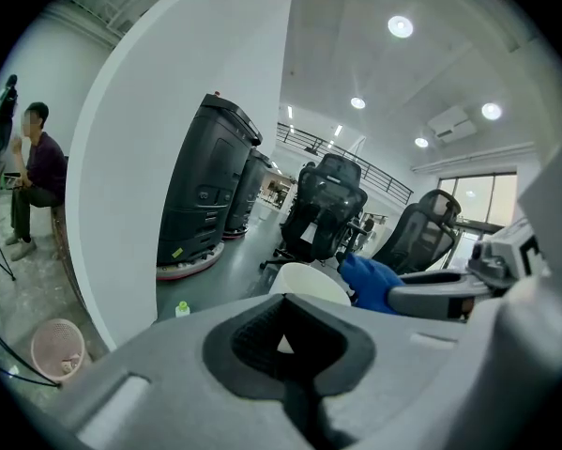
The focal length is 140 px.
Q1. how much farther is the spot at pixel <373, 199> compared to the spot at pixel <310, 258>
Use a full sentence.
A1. The depth gap between the spot at pixel <310, 258> and the farther spot at pixel <373, 199> is 4158 mm.

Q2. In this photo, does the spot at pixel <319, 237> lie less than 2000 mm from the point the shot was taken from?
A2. Yes.

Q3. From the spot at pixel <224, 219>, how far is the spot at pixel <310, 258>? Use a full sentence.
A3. Measured in 3D, the distance from the spot at pixel <224, 219> to the spot at pixel <310, 258> is 747 mm.

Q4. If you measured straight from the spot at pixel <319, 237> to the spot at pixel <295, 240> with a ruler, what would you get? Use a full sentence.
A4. In the real scene, the spot at pixel <319, 237> and the spot at pixel <295, 240> are separated by 199 mm, point to point.

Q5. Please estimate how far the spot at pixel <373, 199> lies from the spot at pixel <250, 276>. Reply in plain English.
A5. Straight-line distance, the spot at pixel <373, 199> to the spot at pixel <250, 276>: 6087 mm.

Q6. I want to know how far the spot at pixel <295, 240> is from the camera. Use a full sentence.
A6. The distance between the lens and the spot at pixel <295, 240> is 1140 mm.

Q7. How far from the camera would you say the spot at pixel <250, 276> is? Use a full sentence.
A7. The camera sees the spot at pixel <250, 276> at a depth of 1124 mm.

